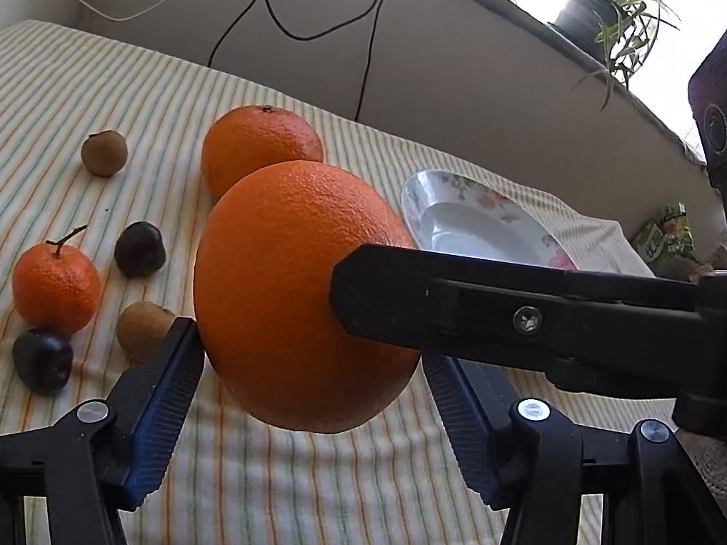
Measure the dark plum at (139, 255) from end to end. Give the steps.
True span ≈ 2.6 cm
Opposite edges: (131, 223), (146, 279)
Span in the image = √((146 - 131)² + (279 - 223)²) = 58 px
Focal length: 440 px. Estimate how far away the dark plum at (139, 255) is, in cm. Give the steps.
Depth = focal length · true span / span in the image = 440 · 2.6 / 58 = 19.7 cm
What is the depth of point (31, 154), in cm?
21.7
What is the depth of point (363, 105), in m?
0.625
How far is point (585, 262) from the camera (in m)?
0.416
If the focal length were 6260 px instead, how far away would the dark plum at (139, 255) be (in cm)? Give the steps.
Depth = focal length · true span / span in the image = 6260 · 2.6 / 58 = 280.6 cm
